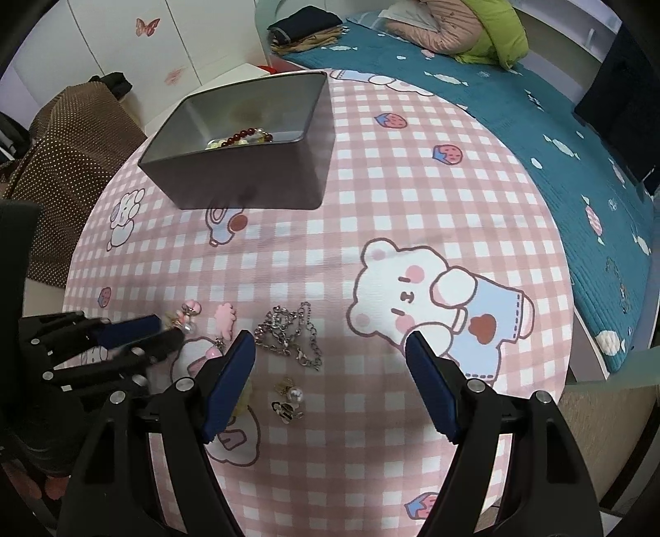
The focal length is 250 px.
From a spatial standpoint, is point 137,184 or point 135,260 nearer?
point 135,260

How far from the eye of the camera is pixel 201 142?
22.5 cm

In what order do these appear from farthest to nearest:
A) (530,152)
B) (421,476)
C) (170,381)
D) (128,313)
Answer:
1. (530,152)
2. (128,313)
3. (170,381)
4. (421,476)

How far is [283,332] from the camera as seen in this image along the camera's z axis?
0.521ft

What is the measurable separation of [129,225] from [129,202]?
0.133 feet

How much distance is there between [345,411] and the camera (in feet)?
0.450

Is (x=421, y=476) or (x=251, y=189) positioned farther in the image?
(x=251, y=189)

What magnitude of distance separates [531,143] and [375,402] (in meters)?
0.872

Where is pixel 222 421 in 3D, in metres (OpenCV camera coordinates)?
(-0.037, 0.053, 0.071)

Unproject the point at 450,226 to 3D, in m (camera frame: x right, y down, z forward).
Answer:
(0.089, -0.032, 0.172)

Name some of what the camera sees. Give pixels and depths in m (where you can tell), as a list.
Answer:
- silver chain (289, 331)
- charm (184, 318): 0.170 m
- teal bed (516, 95): 0.647 m
- red bead bracelet (243, 134)

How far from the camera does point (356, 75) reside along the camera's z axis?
25.8cm

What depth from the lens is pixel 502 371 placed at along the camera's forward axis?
131 mm

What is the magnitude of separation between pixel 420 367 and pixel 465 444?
1.85 inches

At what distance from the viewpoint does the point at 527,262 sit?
0.153 metres

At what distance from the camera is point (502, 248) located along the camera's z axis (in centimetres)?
16.0

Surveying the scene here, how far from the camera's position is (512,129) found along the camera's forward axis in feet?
1.859

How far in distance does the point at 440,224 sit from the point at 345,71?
0.834ft
